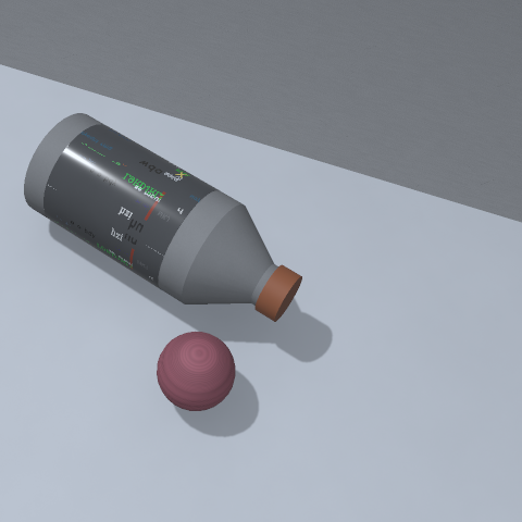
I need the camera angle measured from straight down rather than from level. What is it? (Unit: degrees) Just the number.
35
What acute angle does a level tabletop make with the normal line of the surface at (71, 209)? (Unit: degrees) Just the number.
21
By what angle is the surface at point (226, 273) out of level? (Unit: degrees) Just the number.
54
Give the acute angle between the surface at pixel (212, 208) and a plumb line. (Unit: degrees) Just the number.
81
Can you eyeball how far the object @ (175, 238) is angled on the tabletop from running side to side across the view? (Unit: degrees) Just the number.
32
